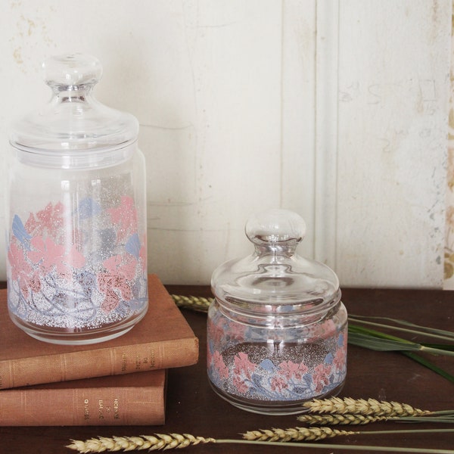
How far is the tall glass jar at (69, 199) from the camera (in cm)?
88.1
